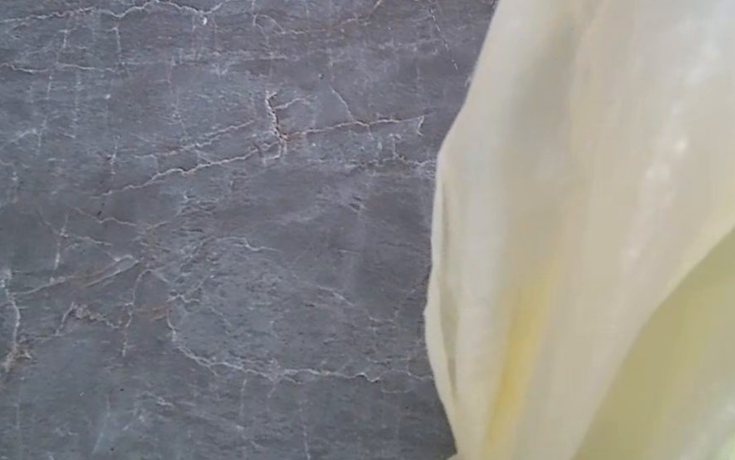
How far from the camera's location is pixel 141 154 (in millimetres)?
195

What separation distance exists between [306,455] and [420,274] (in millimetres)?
54

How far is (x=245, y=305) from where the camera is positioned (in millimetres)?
176

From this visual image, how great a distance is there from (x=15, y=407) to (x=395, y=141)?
12.3cm

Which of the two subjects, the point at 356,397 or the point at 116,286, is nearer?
the point at 356,397

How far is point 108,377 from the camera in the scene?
180 mm

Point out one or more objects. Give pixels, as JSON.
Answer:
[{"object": "plastic bag", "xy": [708, 117]}]

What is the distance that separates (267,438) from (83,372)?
0.05 metres

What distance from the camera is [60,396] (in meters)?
0.18

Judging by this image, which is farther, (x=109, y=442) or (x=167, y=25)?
(x=167, y=25)

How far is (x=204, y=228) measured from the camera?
0.18m

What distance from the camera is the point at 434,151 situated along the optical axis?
0.576ft

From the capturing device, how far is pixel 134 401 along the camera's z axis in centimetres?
17.6

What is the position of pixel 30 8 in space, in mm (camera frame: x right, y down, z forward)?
(-106, -69, 216)

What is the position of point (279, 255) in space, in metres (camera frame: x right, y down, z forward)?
(-0.023, 0.007, 0.178)

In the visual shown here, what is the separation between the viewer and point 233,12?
0.20 m

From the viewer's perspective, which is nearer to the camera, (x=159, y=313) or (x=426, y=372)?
(x=426, y=372)

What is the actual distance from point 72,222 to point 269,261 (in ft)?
0.20
